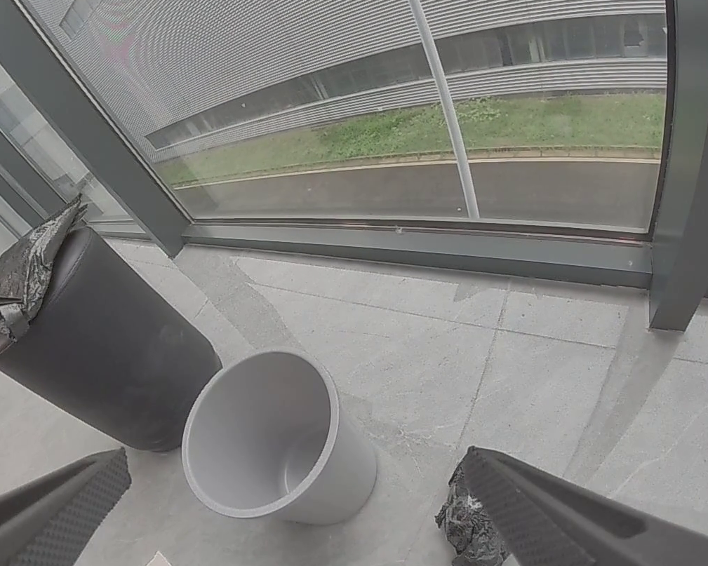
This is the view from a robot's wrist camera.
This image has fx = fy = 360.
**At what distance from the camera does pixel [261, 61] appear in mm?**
About 627 mm from the camera.

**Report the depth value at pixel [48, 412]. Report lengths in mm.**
Somewhere near 985 mm.

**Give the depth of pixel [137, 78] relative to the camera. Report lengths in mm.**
Somewhere near 777 mm.

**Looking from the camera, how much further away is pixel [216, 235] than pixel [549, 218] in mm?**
That's about 512 mm.

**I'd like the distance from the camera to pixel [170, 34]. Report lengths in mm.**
It's 633 mm away.

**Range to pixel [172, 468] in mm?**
I'd say 681 mm.

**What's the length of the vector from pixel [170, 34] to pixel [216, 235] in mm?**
Around 670 mm.

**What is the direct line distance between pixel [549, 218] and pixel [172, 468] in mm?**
They're about 929 mm apart.

